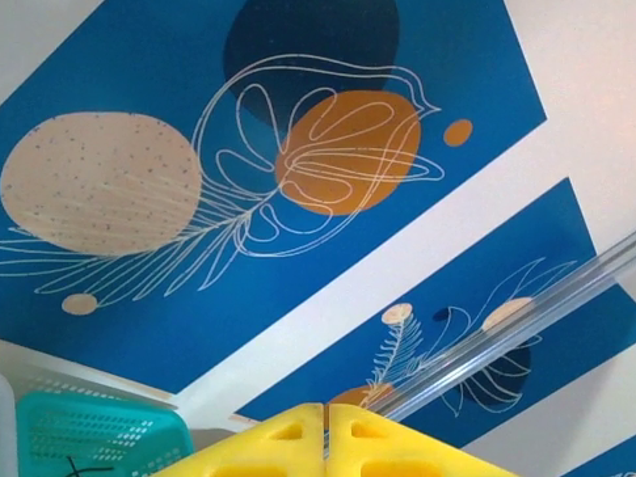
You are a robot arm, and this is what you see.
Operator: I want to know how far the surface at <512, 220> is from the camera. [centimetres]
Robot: ~72.3cm
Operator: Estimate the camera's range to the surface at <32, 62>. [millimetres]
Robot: ~378mm
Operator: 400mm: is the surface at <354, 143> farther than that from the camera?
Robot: yep
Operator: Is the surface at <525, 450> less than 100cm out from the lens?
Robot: yep
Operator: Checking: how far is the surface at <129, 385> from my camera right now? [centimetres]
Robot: ~68.8cm
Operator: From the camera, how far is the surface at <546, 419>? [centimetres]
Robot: ~84.2cm
